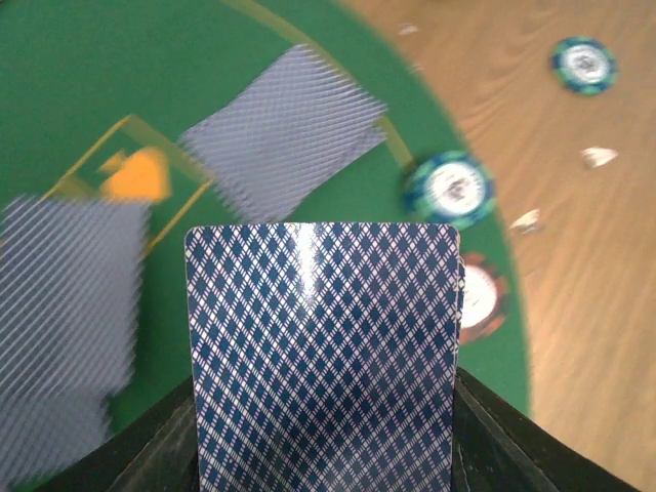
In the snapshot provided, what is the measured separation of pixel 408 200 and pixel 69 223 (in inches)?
6.35

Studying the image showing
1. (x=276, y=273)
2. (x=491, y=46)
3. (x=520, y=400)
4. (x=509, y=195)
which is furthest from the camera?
(x=491, y=46)

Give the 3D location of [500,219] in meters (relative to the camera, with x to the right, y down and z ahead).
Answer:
(0.093, -0.016, 0.214)

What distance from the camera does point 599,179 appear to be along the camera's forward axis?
22.7 cm

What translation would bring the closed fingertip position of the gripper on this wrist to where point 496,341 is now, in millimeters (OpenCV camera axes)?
(82, 10, 100)

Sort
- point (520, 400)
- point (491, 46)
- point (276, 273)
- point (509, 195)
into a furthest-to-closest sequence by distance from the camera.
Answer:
point (491, 46) → point (509, 195) → point (520, 400) → point (276, 273)

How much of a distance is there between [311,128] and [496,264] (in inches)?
4.63

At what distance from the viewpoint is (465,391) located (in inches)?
3.08

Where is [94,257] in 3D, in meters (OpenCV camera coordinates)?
(-0.105, 0.003, 0.181)

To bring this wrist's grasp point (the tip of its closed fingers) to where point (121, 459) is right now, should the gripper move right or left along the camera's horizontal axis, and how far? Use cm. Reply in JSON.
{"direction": "left", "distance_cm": 2.9}

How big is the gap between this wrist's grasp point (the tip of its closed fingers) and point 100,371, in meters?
0.125

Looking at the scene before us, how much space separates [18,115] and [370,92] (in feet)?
0.581

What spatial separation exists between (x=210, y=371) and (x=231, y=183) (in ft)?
0.454

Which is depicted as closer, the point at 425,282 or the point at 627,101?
the point at 425,282

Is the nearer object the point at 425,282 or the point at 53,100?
the point at 425,282

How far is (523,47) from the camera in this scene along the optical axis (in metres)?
0.243

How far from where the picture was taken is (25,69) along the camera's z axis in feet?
0.656

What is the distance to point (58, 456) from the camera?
0.535 feet

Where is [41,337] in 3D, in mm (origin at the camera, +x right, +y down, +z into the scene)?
(-123, 38, 171)

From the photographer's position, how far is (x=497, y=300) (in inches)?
7.18

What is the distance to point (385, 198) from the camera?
0.206 m

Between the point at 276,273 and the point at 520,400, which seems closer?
the point at 276,273

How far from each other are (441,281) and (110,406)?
160 mm

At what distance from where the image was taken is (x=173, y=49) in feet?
0.697

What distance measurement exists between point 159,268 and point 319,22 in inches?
6.37

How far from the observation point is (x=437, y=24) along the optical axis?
9.41 inches

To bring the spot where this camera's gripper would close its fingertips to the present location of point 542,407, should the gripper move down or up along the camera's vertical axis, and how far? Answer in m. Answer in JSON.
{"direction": "down", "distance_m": 0.042}
